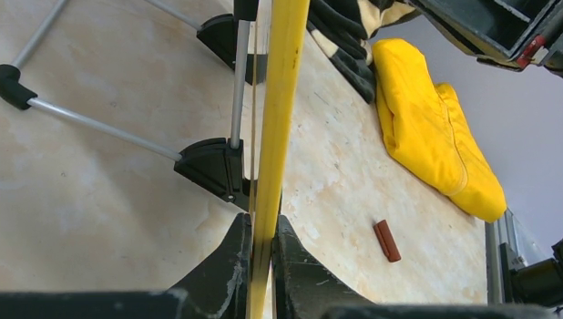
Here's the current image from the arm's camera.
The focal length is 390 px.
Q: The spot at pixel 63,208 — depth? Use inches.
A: 7.2
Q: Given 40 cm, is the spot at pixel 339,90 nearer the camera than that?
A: No
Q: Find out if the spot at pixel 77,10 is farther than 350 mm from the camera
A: No
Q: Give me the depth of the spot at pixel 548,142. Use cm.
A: 79.3
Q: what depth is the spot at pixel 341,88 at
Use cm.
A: 54.0
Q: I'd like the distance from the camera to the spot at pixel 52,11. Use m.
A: 0.241
